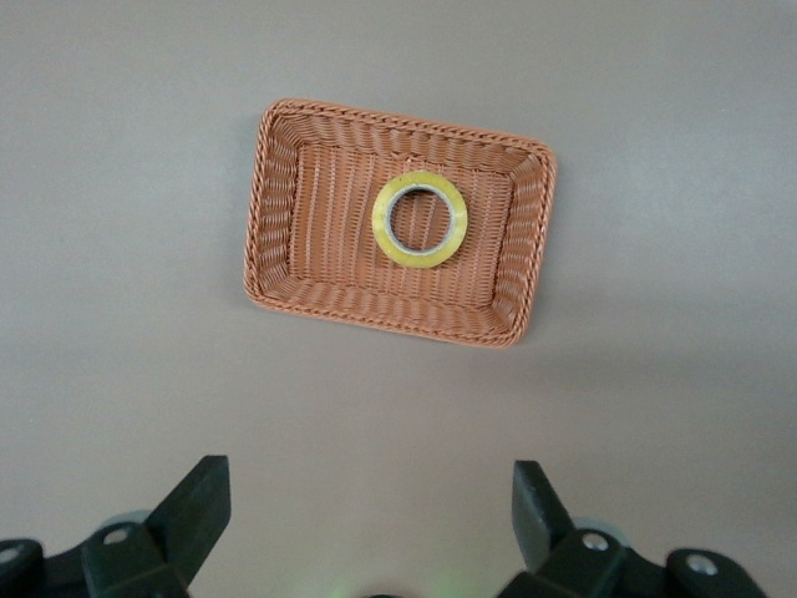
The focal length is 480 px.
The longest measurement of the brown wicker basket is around 34.4 cm.
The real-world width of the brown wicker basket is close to 24.3 cm.
